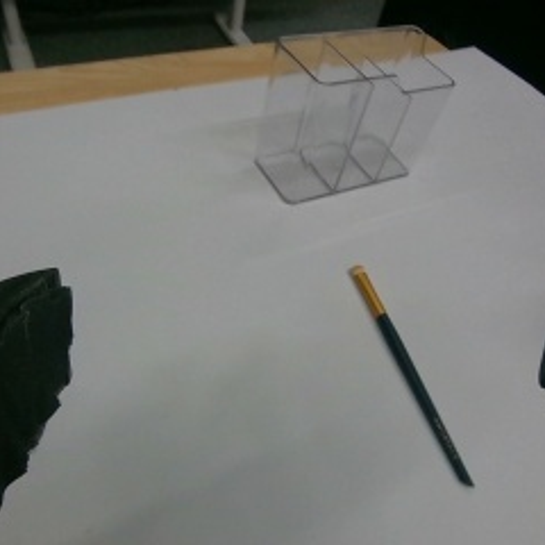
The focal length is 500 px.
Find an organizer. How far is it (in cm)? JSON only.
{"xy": [353, 112], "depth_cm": 32.9}
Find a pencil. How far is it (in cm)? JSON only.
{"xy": [407, 369], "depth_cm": 29.8}
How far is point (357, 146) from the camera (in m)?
0.360
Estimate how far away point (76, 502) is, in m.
0.226
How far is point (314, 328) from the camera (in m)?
0.309
